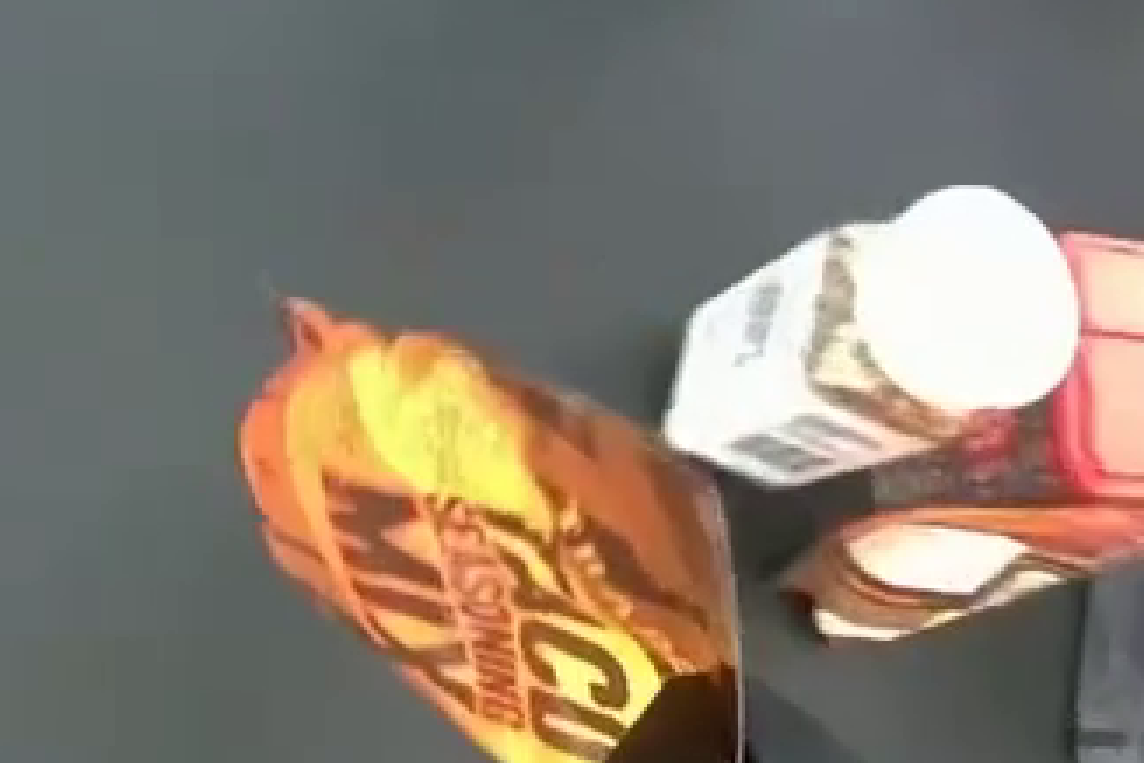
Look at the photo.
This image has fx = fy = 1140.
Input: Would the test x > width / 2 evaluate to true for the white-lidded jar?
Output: yes
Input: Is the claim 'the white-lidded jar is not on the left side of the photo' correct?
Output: yes
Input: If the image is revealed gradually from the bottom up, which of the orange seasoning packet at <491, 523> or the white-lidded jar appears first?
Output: the orange seasoning packet
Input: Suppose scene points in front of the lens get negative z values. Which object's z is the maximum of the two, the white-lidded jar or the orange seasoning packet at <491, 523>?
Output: the orange seasoning packet
